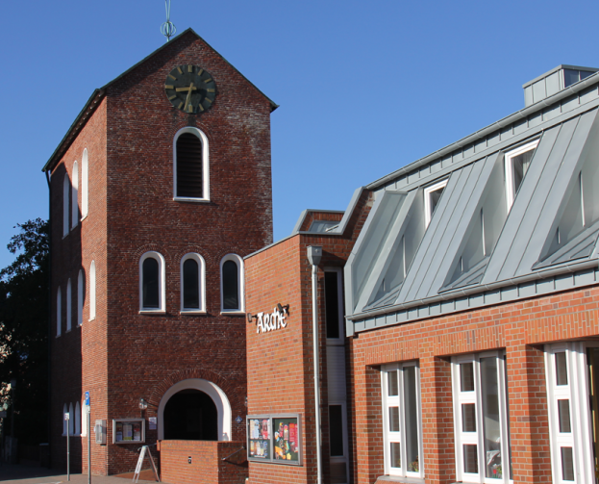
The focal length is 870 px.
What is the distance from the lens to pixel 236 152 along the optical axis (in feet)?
97.0

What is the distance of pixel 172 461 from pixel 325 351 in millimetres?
9621

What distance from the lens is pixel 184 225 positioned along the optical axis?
1121 inches

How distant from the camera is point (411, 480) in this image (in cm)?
1469

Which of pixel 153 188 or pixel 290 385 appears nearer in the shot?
pixel 290 385

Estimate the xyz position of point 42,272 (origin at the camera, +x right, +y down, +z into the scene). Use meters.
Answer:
(-12.33, 1.48, 41.43)

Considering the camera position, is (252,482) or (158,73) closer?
(252,482)

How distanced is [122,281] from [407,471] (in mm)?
14802

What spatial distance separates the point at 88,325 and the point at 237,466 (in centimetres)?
1012

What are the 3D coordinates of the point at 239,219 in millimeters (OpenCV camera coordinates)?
(-2017, -748, 29263)

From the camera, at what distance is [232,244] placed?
2899cm

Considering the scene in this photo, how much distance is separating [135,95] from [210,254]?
19.1ft

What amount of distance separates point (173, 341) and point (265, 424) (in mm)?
9970

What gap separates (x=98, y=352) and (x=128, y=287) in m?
2.41

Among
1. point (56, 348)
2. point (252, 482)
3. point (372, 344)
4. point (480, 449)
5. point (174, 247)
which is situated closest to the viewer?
point (480, 449)

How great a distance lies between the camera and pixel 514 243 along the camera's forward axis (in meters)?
12.1

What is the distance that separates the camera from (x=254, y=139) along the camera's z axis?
30.0m

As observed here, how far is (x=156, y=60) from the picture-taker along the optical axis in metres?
29.3

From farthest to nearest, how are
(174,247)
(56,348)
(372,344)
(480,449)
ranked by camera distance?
(56,348)
(174,247)
(372,344)
(480,449)

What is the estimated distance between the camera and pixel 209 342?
28121 millimetres

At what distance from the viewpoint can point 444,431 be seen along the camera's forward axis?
13551 millimetres

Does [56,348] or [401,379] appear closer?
[401,379]

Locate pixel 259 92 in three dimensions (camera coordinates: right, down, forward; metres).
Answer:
(-1.42, -5.24, 30.43)
